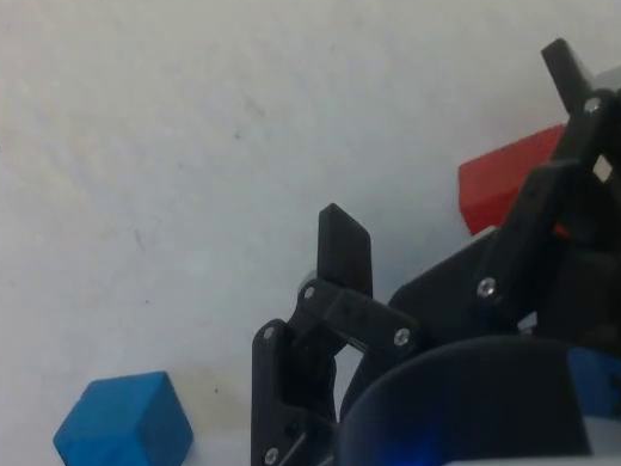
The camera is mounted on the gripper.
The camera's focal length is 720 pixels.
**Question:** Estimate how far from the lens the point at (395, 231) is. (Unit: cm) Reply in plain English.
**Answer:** From where the picture was taken, the point at (395, 231) is about 35.4 cm away.

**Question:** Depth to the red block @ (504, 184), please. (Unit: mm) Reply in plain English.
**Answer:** The z-distance from the camera to the red block @ (504, 184) is 289 mm.

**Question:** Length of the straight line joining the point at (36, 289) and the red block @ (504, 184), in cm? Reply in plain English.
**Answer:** The real-world distance between the point at (36, 289) and the red block @ (504, 184) is approximately 26.1 cm.

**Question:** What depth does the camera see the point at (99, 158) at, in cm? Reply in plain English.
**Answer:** The point at (99, 158) sits 36.3 cm from the camera.

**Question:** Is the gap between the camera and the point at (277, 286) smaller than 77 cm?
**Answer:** yes

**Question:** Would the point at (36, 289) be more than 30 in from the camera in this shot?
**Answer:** no

